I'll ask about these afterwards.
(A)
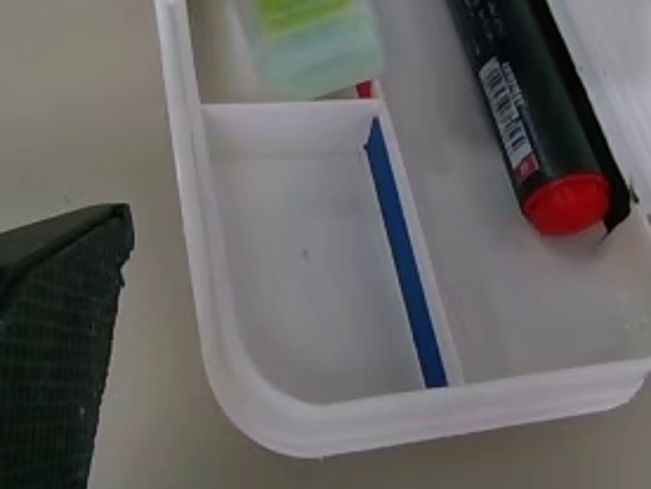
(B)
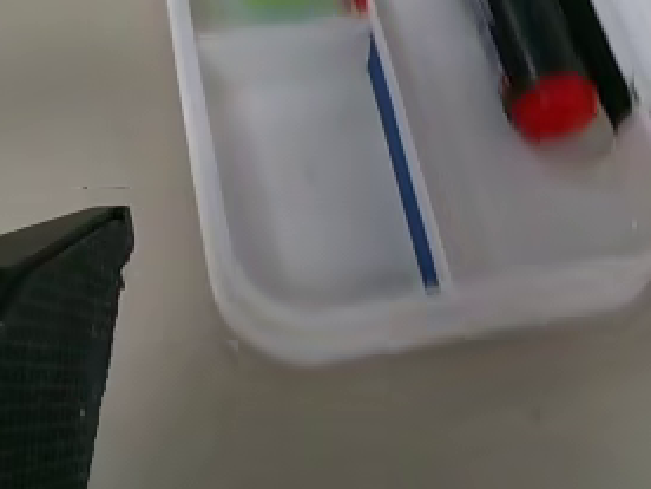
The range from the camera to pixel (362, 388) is 17.0cm.
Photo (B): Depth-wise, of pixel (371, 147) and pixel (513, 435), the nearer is pixel (513, 435).
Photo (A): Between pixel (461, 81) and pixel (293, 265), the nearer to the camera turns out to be pixel (293, 265).
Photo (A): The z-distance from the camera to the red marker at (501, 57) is 20.2cm.
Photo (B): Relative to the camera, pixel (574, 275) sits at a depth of 17.7cm.
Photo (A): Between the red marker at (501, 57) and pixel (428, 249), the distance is 4.5cm.
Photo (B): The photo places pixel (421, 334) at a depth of 17.5cm.
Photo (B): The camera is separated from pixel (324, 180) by 19.2cm.
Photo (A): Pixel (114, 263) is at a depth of 10.1cm.
